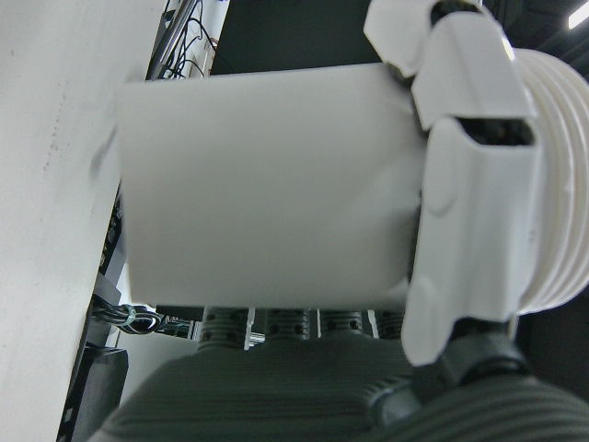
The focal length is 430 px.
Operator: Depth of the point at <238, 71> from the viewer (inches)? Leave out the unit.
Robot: 25.1
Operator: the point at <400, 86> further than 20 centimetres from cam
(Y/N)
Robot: N
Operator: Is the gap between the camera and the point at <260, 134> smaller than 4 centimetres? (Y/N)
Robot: N
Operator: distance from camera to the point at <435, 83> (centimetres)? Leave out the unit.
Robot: 7.4
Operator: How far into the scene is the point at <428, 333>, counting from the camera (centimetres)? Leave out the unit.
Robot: 7.6
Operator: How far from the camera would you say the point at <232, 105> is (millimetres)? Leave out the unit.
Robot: 94
